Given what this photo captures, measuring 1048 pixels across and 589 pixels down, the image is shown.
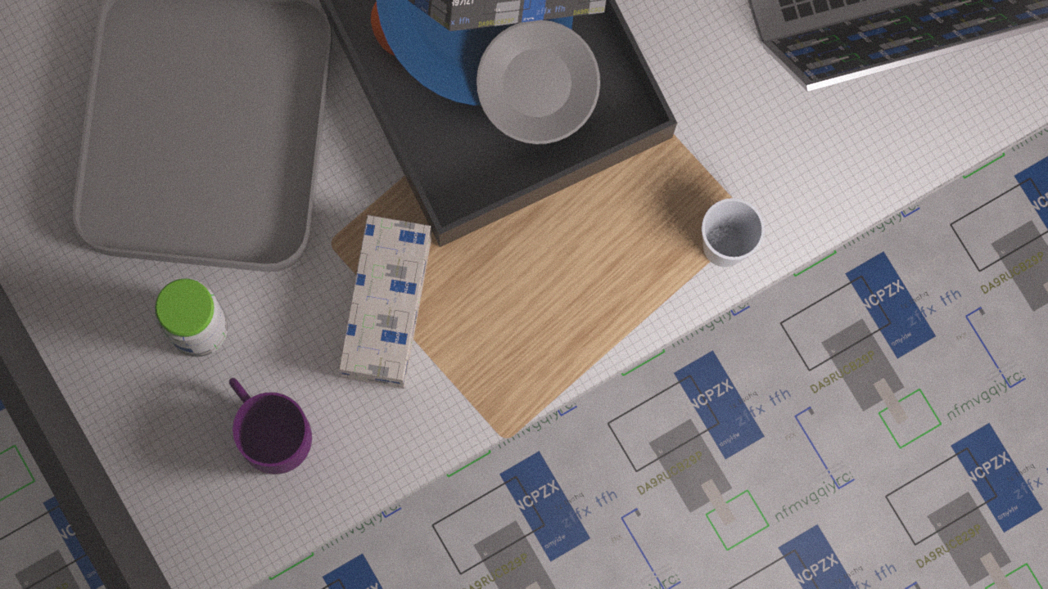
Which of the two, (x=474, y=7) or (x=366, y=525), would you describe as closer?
(x=474, y=7)

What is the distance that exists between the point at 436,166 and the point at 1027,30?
0.687m

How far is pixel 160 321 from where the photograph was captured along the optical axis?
2817 millimetres

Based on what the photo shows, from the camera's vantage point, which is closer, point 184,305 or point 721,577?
point 184,305

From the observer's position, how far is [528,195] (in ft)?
9.636

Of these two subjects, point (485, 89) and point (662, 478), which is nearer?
point (485, 89)

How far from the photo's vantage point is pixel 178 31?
302.3cm

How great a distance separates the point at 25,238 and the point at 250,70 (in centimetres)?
32.3

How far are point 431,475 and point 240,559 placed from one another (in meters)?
0.236

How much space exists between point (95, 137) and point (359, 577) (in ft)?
2.730

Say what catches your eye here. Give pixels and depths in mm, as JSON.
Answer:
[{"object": "mug", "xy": [271, 431], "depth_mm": 2944}, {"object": "tray", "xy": [204, 131], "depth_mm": 3003}]

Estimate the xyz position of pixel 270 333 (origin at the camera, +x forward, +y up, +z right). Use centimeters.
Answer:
(296.7, -4.5, -29.0)

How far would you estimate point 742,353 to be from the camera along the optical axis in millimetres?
3605

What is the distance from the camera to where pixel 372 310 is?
2.902m

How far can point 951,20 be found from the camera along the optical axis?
2.936m

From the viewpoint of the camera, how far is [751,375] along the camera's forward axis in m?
3.600

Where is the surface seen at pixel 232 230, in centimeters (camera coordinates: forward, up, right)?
(298.4, 7.4, -33.5)

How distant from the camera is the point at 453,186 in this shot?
2.998 metres
